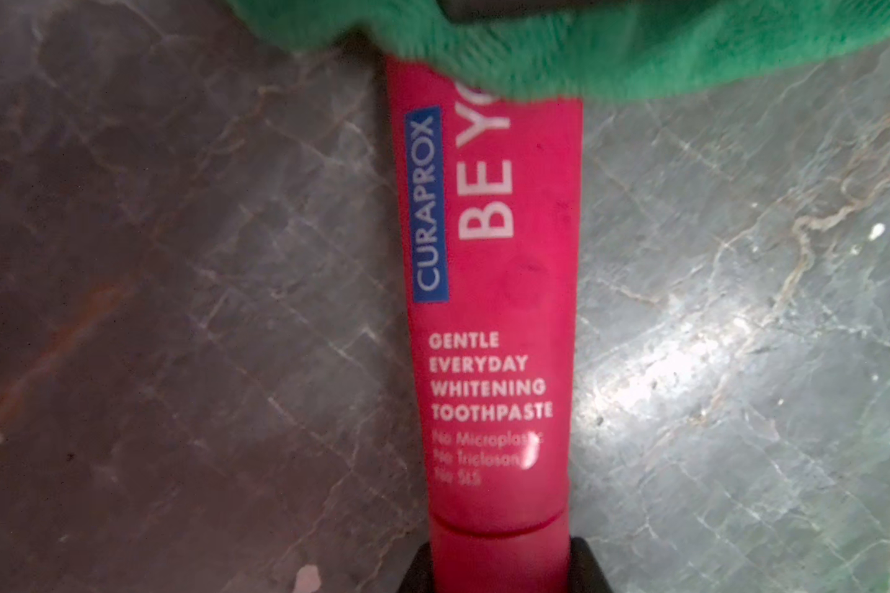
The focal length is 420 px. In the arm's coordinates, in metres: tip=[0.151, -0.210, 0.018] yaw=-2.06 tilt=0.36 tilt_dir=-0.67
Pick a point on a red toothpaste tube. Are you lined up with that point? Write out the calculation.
Red toothpaste tube: pixel (493, 303)
Going straight down, the gripper lands at: (502, 560)
Error right in the picture ≈ -0.003 m
Error up in the picture ≈ 0.056 m
Picture right, in the arm's axes = (cos(yaw), sin(yaw)) = (cos(-2.06), sin(-2.06)) = (-0.470, -0.883)
Picture up, in the arm's axes = (-sin(yaw), cos(yaw)) = (0.883, -0.470)
Move = error right · picture right + error up · picture up = -0.003 · (-0.470, -0.883) + 0.056 · (0.883, -0.470) = (0.051, -0.024) m
Goal = tip + move = (0.151, -0.210) + (0.051, -0.024) = (0.202, -0.234) m
Distance to move = √(0.051² + (-0.024)²) = 0.056 m
Lined up (within 0.02 m)? 0.056 ≥ 0.02, so no
